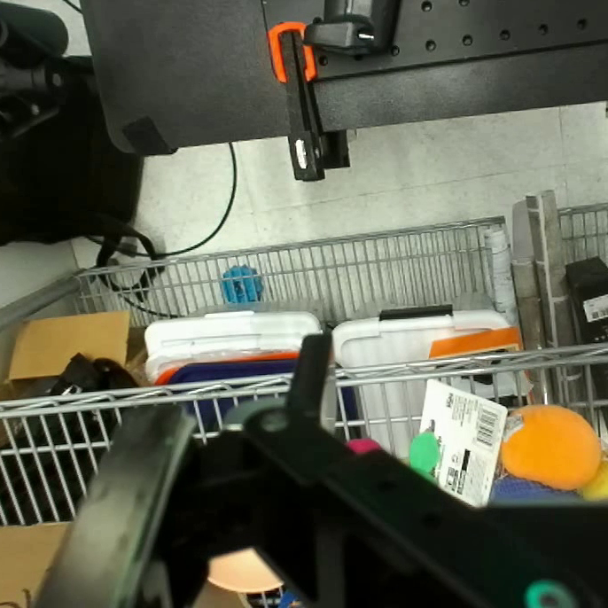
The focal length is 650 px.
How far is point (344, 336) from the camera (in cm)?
103.1
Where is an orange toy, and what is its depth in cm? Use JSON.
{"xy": [550, 447], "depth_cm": 52.9}
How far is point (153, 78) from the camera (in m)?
0.483
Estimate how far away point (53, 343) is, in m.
1.065
